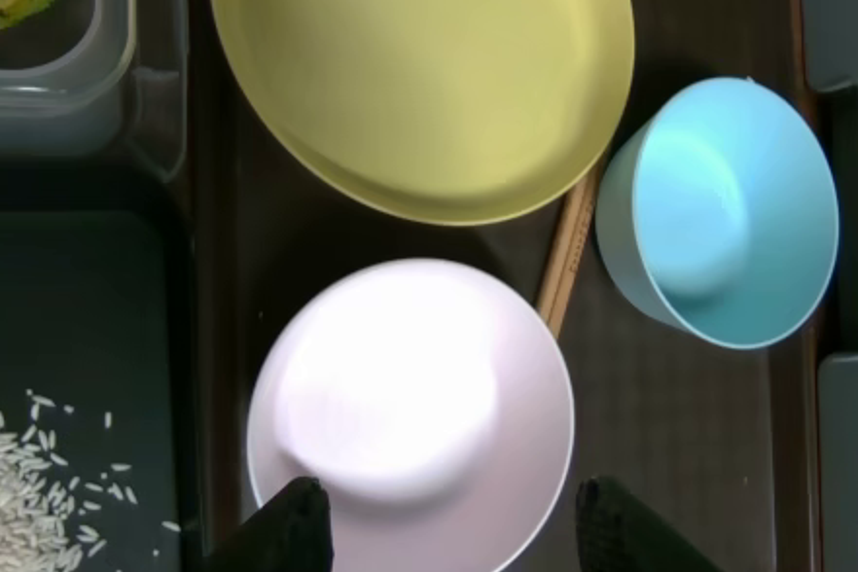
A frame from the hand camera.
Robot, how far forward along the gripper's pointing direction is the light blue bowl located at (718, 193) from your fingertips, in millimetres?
roughly 245 millimetres
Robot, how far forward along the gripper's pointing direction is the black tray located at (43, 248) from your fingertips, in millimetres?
roughly 133 millimetres
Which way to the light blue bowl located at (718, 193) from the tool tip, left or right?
right
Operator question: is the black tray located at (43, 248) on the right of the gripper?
no
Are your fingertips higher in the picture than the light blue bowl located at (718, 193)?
no
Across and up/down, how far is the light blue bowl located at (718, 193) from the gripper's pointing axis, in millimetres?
right by 140 millimetres, down by 29 millimetres
